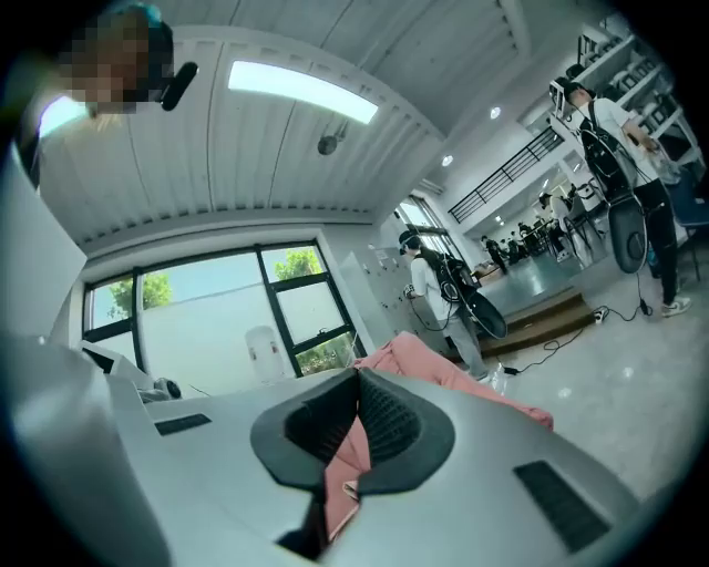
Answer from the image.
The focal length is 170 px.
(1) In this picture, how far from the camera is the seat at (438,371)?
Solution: 2.1 feet
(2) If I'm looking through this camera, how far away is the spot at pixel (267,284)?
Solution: 7.0 feet
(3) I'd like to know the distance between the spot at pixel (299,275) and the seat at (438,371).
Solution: 7.5 feet
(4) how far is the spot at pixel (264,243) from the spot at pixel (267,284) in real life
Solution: 2.2 feet
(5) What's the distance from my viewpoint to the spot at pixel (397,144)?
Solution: 6.5 feet
